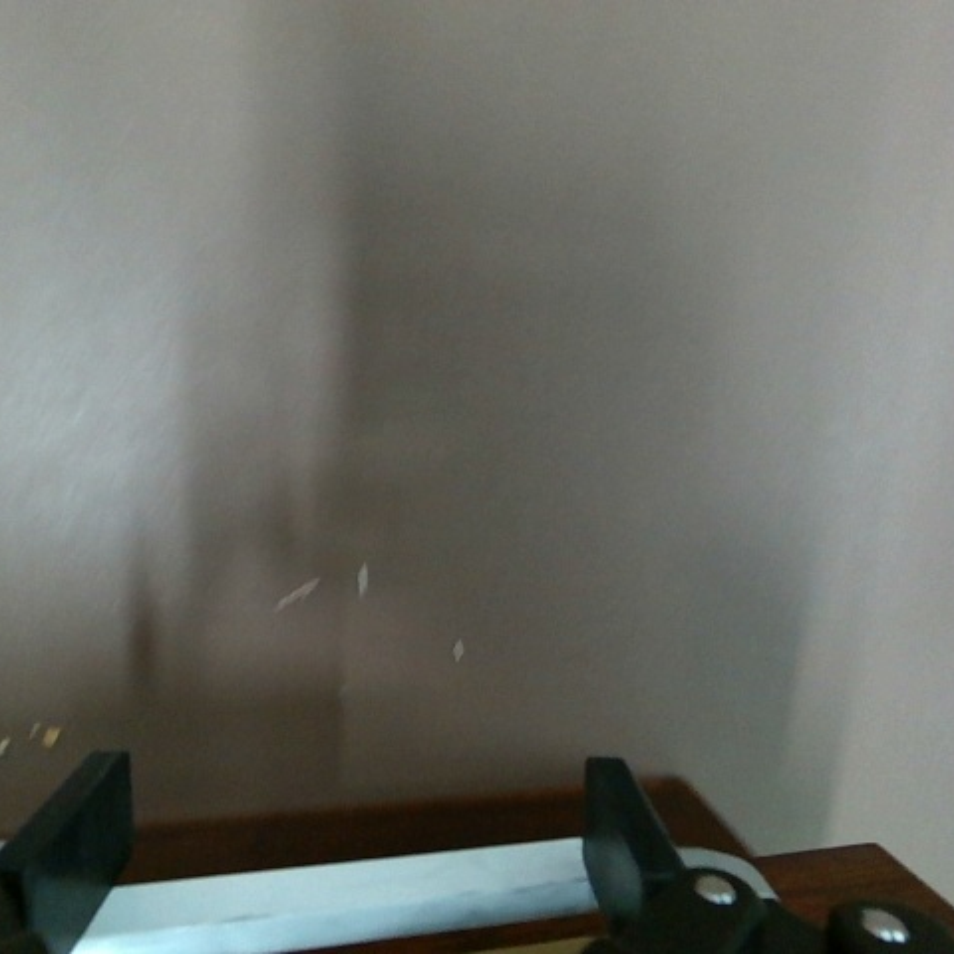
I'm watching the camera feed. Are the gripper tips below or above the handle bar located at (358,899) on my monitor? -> above
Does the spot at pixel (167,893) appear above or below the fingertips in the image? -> below
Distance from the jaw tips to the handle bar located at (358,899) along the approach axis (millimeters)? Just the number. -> 12
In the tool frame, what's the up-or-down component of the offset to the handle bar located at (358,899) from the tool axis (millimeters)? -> 36 down
